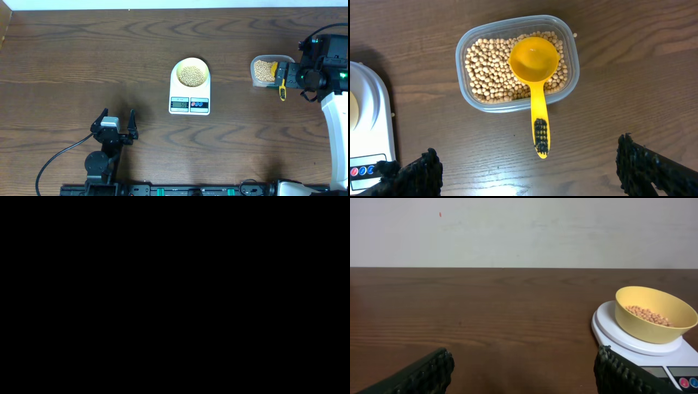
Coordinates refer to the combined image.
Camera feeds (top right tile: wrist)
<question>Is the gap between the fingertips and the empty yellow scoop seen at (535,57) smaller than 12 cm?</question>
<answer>Nope.</answer>
